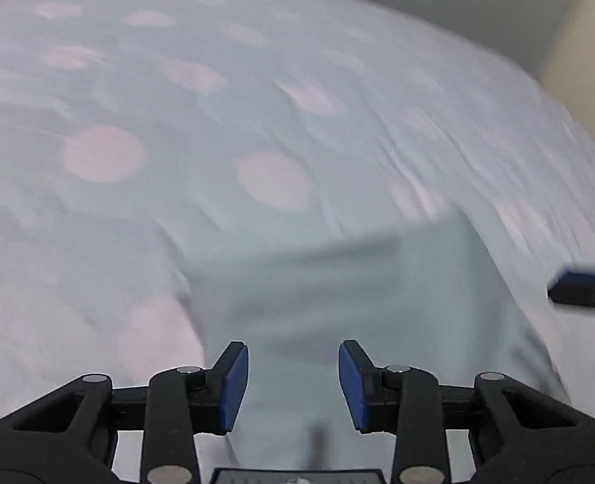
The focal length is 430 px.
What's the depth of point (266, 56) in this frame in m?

about 0.546 m

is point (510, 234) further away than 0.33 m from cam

yes

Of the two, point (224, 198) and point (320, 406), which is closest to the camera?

point (320, 406)

